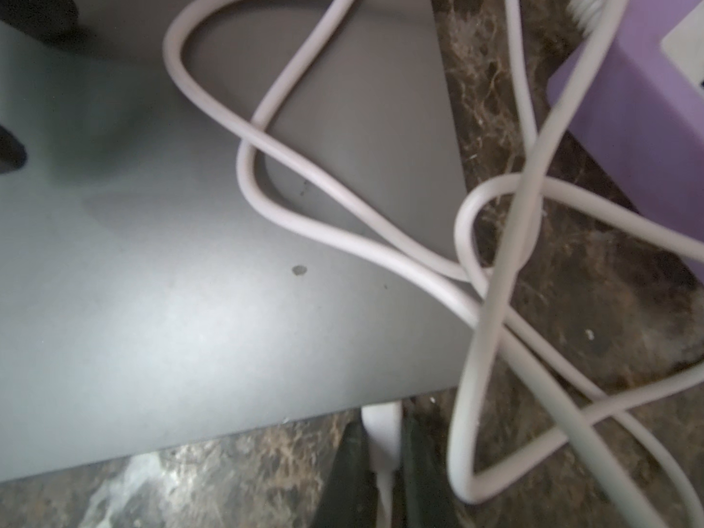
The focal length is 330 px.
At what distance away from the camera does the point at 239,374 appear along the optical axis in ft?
0.299

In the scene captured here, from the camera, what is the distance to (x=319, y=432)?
0.102m

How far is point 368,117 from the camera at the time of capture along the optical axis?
0.305 ft

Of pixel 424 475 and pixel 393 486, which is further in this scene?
pixel 393 486

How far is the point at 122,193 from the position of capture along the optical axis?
0.314ft

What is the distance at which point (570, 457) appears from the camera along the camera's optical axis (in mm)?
97

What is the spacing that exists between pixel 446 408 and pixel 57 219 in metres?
0.121

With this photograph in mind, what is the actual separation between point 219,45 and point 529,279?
0.115m

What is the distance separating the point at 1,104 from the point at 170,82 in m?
0.046

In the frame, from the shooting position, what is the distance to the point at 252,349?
0.091m

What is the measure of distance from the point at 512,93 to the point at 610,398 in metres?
0.097

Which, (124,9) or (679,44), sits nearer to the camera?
(679,44)

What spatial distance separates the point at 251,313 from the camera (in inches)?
3.61

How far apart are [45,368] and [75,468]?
0.085ft

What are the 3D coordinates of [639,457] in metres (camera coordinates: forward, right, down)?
(0.096, 0.091, 0.057)

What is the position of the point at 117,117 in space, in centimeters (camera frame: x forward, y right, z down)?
(9.7, -6.6, -3.9)

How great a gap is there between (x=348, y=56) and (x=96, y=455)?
0.121 m

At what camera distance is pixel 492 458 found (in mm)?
98

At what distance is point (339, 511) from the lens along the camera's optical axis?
64 mm

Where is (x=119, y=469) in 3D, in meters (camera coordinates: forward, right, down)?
(0.104, -0.067, 0.056)

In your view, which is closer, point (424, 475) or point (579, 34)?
point (424, 475)
